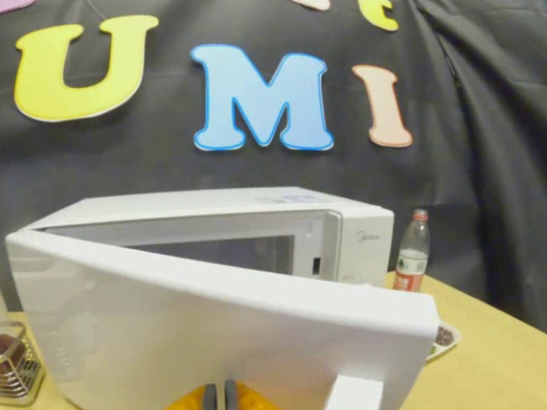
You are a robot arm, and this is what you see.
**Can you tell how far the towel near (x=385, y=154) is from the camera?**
I'd need a view that shows the towel, and this one doesn't.

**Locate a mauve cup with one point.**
This photo doesn't show any mauve cup.

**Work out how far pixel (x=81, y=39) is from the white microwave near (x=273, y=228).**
Straight-line distance, pixel (x=81, y=39) to the white microwave near (x=273, y=228): 703 millimetres.

